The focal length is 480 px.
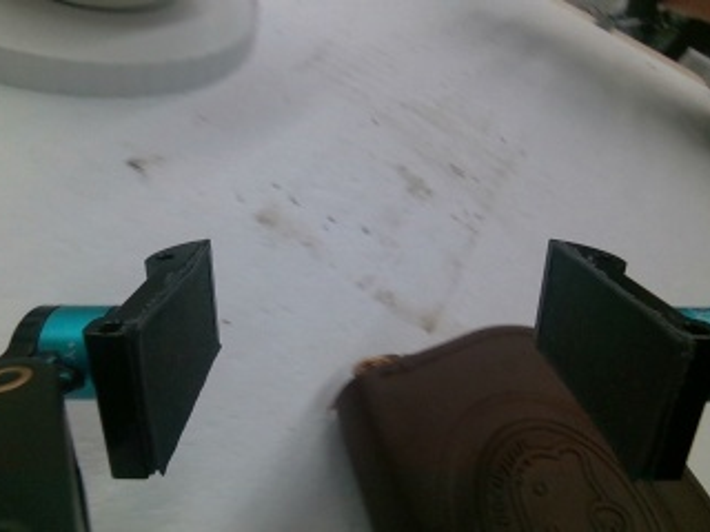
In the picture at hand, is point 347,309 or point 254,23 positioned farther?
point 254,23

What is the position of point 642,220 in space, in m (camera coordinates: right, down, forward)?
(0.159, -0.025, 0.272)

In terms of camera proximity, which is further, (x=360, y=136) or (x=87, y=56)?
(x=360, y=136)

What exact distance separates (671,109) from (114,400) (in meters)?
0.476

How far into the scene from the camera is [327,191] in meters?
0.198

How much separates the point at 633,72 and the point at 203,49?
15.81 inches

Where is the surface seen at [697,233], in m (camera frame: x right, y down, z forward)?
(0.198, -0.019, 0.284)

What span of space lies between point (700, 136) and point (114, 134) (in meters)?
0.425

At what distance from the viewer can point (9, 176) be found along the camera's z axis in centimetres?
15.1

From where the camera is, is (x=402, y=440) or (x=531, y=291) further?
(x=531, y=291)

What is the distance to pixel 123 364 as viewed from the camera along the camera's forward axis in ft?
0.219

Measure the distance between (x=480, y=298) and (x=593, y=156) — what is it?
170 millimetres

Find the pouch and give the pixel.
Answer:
(487, 444)

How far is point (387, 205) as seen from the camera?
0.206 m

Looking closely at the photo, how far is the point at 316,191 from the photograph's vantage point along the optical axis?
196 millimetres

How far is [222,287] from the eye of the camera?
0.499 feet

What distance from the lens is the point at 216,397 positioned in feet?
0.424

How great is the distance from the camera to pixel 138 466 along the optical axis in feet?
0.234
